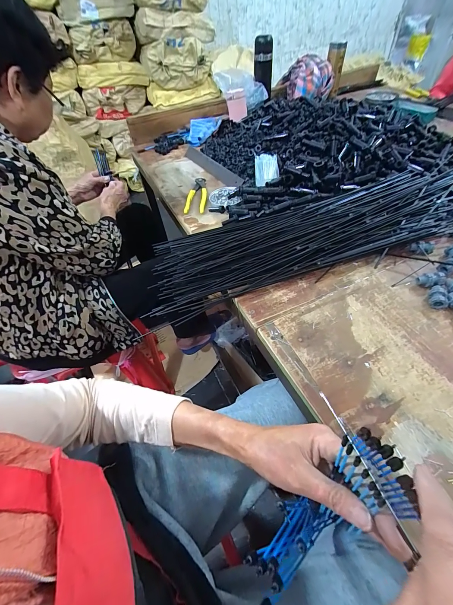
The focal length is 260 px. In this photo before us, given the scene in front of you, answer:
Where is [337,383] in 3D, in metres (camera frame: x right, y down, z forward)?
(0.150, 0.108, 0.356)

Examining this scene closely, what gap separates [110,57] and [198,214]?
1.747 metres

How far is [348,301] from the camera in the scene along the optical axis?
0.442 meters

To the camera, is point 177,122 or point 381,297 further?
point 177,122

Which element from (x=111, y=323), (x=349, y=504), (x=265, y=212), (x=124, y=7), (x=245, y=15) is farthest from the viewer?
(x=245, y=15)

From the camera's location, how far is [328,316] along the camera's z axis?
0.426 meters

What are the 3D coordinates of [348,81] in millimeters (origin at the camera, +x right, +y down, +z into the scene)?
(510, -920, 1101)

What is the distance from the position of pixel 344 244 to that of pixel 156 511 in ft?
1.670

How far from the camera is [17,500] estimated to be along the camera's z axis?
6.93 inches

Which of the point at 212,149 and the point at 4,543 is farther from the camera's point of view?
the point at 212,149

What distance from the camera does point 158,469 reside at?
15.25 inches

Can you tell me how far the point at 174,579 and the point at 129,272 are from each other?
583 mm

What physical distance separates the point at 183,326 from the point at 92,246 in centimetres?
43.7

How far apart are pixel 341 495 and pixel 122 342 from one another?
2.125 ft

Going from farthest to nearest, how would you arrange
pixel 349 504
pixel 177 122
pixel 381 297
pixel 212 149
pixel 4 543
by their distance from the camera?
pixel 177 122 → pixel 212 149 → pixel 381 297 → pixel 349 504 → pixel 4 543

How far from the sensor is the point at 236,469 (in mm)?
381

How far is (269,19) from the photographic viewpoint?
78.78 inches

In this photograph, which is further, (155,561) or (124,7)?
(124,7)

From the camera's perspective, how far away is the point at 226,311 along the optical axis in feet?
3.652

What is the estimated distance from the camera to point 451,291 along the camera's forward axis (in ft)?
1.369

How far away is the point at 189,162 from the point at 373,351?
2.485 feet

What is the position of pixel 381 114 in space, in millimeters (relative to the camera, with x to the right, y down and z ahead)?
(435, -528, 742)

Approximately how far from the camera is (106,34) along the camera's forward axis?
1.522 meters
